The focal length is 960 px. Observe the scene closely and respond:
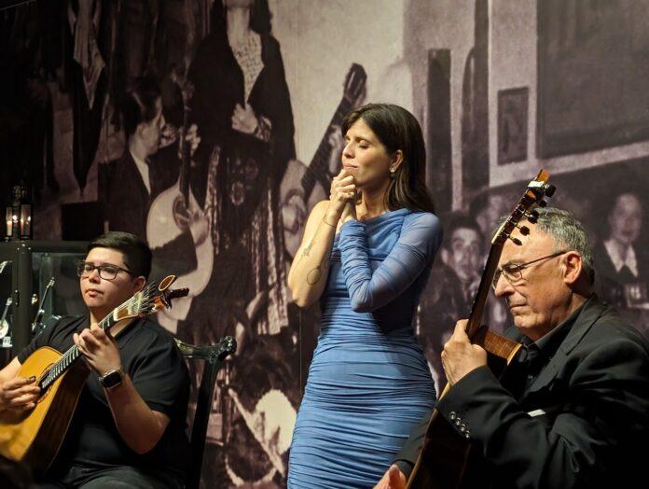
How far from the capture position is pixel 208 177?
497 centimetres

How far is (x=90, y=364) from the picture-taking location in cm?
300

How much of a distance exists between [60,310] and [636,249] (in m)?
3.12

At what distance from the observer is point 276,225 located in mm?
4609

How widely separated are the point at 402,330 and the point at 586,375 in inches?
32.8

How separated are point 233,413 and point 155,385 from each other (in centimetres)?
176

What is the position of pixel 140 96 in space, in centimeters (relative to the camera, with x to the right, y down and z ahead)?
(-103, -83, 535)

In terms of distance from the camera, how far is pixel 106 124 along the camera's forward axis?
5.55 meters

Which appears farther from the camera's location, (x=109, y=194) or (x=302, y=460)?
(x=109, y=194)

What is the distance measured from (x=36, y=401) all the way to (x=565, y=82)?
2.16 metres

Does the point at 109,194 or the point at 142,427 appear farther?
the point at 109,194

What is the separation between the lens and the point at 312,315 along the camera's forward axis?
175 inches

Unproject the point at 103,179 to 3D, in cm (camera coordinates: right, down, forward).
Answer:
(-129, -38, 558)

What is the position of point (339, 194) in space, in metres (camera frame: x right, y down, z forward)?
(0.05, -0.15, 2.84)

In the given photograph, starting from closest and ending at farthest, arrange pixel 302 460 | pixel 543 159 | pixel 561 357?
pixel 561 357 → pixel 302 460 → pixel 543 159

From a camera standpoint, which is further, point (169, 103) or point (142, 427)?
point (169, 103)

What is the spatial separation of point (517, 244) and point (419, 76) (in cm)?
182

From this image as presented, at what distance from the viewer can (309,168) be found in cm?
443

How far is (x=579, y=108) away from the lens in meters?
3.37

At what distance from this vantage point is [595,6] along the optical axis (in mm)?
3336

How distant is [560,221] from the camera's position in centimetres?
233

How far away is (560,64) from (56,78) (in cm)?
352

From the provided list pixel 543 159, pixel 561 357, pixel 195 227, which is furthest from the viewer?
pixel 195 227
